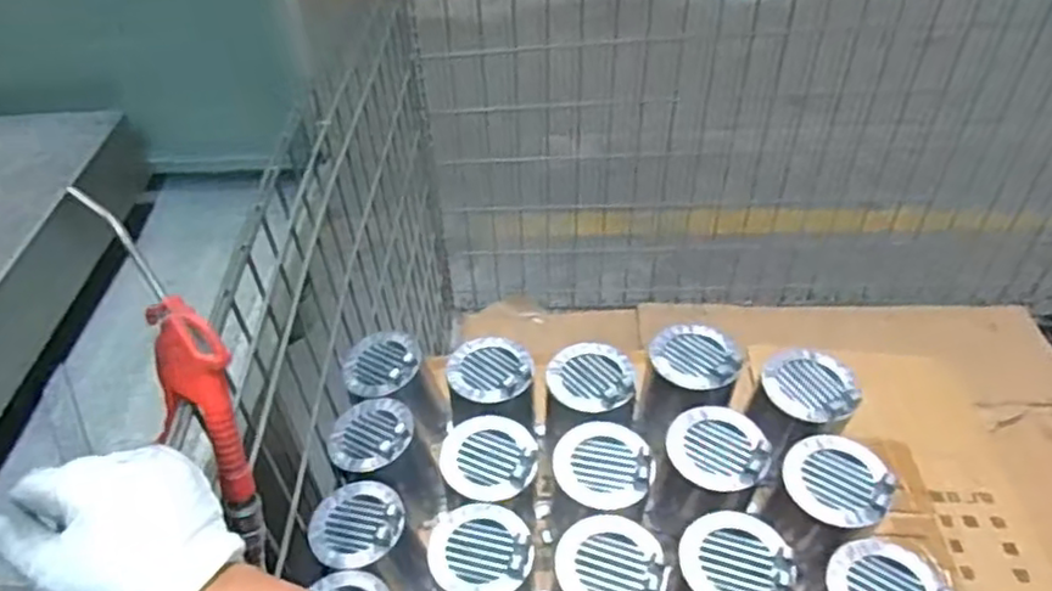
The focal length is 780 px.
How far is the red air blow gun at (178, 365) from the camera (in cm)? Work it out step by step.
Edge pixels: (69, 186), (260, 563)
Actual size ≈ 25.7 cm
Size in the image = sqrt((260 - 69)^2 + (563 - 186)^2) = 423 px
Depth = focal length * actual size / size in the image = 780 * 25.7 / 423 = 47.4 cm
